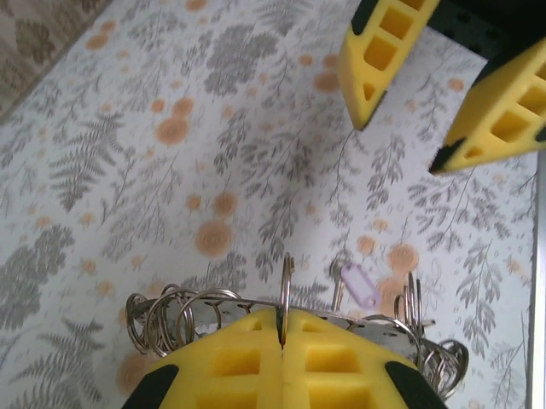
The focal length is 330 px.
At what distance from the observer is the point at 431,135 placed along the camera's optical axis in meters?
0.390

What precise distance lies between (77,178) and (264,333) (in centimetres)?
43.9

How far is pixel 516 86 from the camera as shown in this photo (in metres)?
0.122

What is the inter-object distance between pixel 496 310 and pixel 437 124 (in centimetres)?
21.7

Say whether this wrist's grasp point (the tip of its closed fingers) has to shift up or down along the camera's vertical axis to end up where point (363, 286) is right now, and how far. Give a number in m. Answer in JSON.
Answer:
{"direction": "down", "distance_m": 0.045}

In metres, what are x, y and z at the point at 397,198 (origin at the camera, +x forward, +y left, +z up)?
(0.359, -0.131, 0.007)

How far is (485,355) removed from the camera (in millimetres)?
282

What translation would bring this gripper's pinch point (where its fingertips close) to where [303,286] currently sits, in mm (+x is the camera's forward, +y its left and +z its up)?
(235, -25, -46)

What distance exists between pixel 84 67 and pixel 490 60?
22.72 inches

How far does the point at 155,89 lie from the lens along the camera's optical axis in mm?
487

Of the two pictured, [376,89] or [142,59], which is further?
[142,59]

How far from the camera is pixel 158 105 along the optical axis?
1.545 feet

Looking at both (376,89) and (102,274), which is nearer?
(376,89)

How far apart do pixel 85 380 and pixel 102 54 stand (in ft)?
1.592

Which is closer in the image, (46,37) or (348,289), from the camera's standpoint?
(348,289)

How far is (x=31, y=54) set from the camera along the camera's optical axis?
0.547 meters

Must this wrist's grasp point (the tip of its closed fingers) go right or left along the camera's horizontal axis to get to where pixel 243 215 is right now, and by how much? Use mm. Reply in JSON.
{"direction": "left", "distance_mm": 38}

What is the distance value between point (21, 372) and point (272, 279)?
26.2 cm

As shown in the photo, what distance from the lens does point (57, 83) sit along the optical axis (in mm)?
524

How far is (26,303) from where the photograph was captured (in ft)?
1.170

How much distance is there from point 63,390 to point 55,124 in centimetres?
35.9

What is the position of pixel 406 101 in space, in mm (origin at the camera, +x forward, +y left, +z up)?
(419, -165, 131)

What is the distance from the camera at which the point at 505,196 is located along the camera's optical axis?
34.5cm

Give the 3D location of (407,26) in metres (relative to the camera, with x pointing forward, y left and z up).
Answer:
(0.125, -0.050, 0.068)

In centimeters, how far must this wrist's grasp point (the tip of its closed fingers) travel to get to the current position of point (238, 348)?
2.4

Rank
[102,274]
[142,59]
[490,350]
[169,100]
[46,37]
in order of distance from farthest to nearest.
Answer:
1. [46,37]
2. [142,59]
3. [169,100]
4. [102,274]
5. [490,350]

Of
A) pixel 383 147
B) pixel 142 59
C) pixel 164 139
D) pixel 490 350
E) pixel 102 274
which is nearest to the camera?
pixel 490 350
